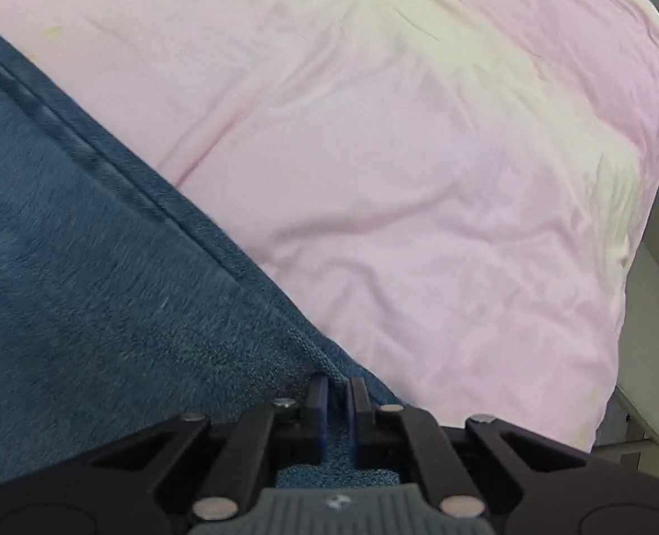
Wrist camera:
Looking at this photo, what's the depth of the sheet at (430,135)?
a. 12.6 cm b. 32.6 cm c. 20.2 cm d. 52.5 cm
b. 32.6 cm

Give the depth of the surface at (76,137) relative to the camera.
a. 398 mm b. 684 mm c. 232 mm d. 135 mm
c. 232 mm

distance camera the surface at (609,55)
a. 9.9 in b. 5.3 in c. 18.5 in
c. 18.5 in

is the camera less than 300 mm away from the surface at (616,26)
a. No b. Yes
a. No

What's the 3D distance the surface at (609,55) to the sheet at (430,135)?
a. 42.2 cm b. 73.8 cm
a. 42.2 cm

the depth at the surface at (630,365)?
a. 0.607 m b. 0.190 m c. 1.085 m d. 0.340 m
a. 0.607 m

